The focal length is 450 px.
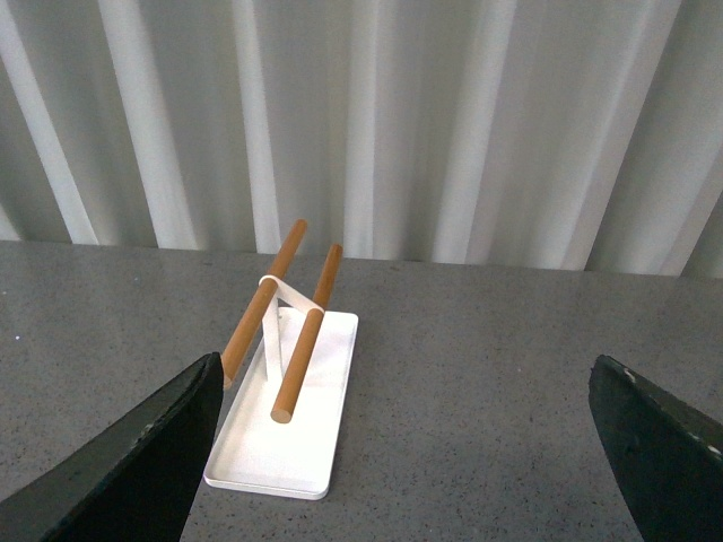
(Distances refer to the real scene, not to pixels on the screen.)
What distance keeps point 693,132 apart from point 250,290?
62.9 cm

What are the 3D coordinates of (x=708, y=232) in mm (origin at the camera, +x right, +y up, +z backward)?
(543, 71, -697)

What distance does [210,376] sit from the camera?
93mm

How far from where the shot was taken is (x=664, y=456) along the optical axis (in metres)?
0.08

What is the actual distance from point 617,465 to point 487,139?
0.56 metres

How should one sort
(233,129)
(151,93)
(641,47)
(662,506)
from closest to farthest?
(662,506), (641,47), (151,93), (233,129)

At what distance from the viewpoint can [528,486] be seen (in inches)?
15.22

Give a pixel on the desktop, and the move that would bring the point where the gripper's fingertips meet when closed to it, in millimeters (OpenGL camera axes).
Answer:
[497, 374], offset (144, -87, -403)

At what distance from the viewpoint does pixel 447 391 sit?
47.9cm

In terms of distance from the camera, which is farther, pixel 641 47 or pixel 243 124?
pixel 243 124

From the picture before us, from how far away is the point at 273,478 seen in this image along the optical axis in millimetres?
383

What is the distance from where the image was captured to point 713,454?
0.226ft

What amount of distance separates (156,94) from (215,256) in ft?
0.80

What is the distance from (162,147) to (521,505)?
0.60 metres

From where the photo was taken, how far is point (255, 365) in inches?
19.58

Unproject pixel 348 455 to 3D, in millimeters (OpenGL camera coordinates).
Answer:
(-11, -161, -406)

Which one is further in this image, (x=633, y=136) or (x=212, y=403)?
(x=633, y=136)

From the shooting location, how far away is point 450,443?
1.385ft
